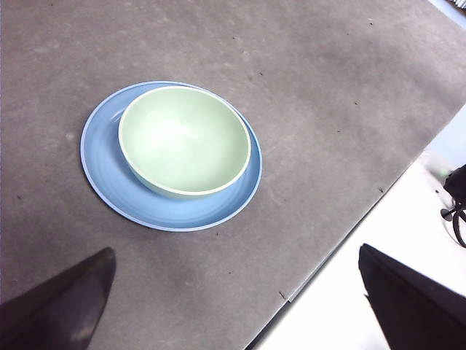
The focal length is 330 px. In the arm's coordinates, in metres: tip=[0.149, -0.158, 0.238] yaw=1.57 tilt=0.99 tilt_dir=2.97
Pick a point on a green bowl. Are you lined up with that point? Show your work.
Green bowl: pixel (183, 139)
Spot straight below the gripper: (179, 344)
Gap right in the image ≈ -0.020 m
Gap up in the image ≈ 0.220 m
Image right, in the arm's axes = (cos(yaw), sin(yaw)) = (cos(1.57), sin(1.57)) = (0.001, 1.000)
Image up, in the arm's axes = (-sin(yaw), cos(yaw)) = (-1.000, 0.001)
Move = gap right * image right + gap up * image up = -0.020 * (0.001, 1.000) + 0.220 * (-1.000, 0.001) = (-0.220, -0.020) m
Goal = tip + move = (0.149, -0.158) + (-0.220, -0.020) = (-0.071, -0.178) m
Distance to move = sqrt((-0.220)^2 + (-0.020)^2) = 0.221 m
Lined up (within 0.02 m)? 0.221 >= 0.02, so no
